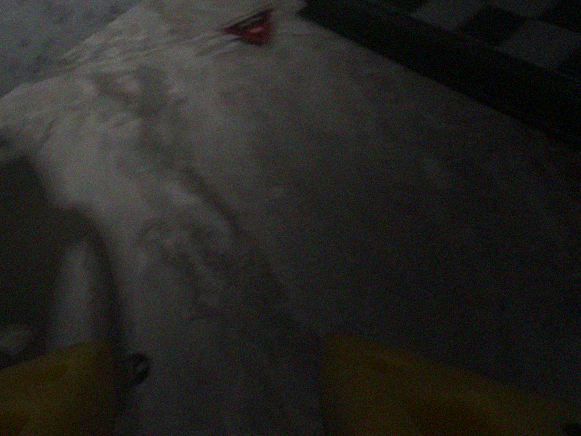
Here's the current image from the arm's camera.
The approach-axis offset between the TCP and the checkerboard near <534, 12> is 36.3 cm.
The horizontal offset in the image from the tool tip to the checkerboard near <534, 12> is 24.3 cm to the right.
